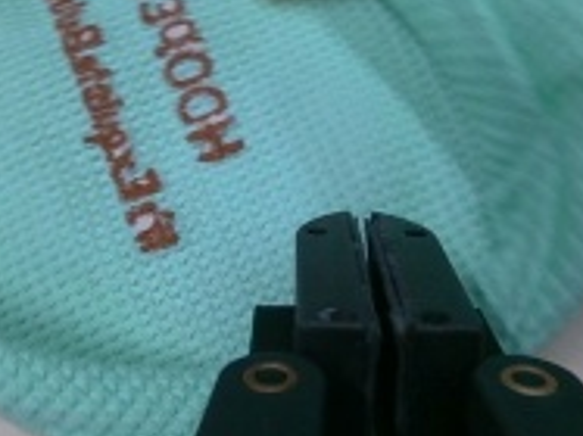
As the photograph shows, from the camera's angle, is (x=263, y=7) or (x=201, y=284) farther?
(x=263, y=7)

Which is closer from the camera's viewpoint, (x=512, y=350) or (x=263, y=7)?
(x=512, y=350)

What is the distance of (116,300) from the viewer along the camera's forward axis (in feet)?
0.32

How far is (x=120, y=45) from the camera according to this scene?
0.391ft

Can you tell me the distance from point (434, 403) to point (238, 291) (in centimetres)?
3.5

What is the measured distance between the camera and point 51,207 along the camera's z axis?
0.341ft

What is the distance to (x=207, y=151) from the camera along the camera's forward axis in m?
0.11

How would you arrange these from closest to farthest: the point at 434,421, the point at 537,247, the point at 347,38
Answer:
the point at 434,421, the point at 537,247, the point at 347,38

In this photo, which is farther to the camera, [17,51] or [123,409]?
[17,51]

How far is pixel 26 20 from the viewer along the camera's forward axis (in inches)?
4.93

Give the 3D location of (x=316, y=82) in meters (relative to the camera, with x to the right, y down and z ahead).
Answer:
(0.004, -0.022, 0.110)

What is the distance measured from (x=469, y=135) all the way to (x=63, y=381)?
2.68 inches

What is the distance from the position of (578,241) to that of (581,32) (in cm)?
3.1

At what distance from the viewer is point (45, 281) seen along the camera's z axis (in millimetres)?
98

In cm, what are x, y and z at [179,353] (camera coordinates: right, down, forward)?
(-1.5, 1.9, 9.4)

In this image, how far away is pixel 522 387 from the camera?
0.07 meters

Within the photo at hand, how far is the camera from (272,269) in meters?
0.10

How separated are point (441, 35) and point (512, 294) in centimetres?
4.2

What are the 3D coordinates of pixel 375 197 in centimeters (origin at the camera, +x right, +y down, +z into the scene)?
(1.2, -0.3, 9.9)

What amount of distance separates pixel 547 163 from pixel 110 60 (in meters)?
0.07

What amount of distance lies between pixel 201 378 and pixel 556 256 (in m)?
0.05

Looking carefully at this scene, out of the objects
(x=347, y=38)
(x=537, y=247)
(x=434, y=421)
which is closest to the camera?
(x=434, y=421)

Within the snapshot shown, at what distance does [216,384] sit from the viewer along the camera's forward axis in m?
0.07
